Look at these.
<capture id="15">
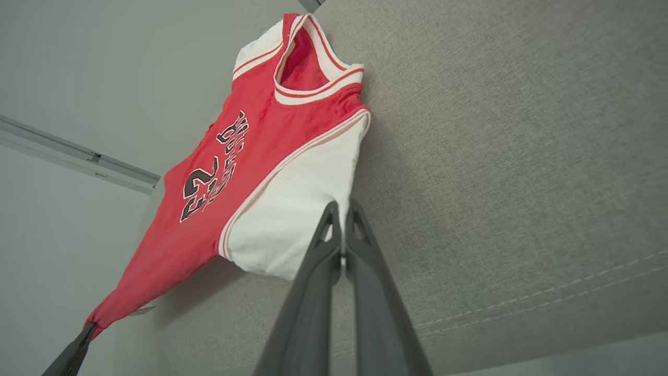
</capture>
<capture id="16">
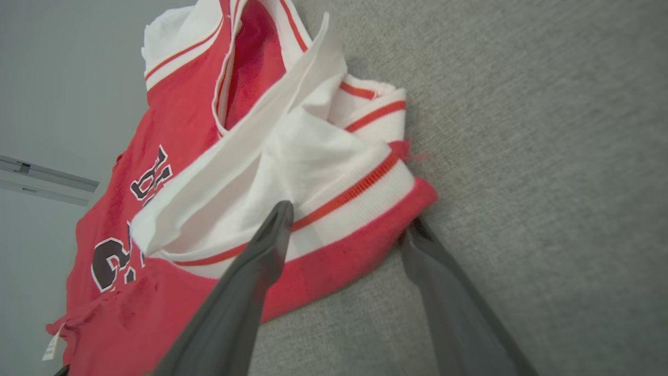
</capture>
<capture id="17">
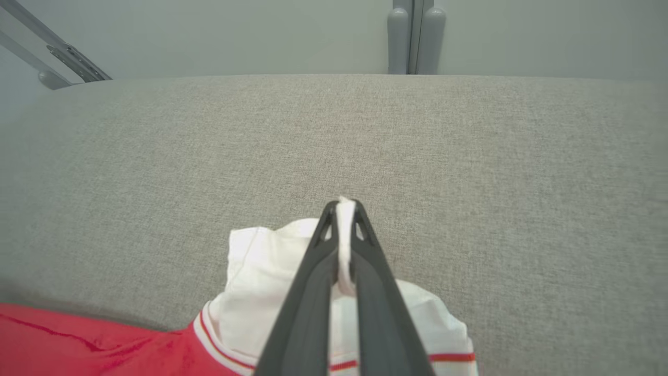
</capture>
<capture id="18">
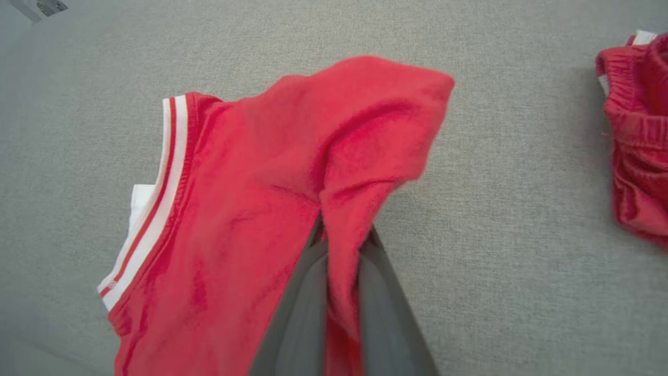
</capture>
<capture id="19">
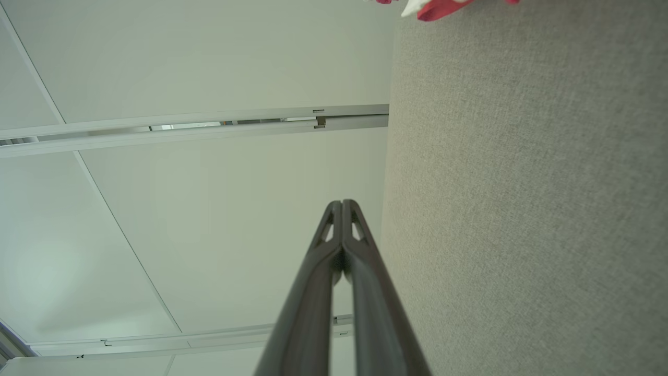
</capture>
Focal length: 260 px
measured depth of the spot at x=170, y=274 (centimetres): 109
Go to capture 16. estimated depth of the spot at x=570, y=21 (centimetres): 8
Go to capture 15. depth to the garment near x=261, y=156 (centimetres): 26
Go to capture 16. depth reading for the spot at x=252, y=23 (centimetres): 17
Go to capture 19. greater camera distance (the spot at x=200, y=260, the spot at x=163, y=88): spot at x=200, y=260
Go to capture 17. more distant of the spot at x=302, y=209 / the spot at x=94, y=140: spot at x=94, y=140
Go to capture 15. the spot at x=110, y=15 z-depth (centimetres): 65
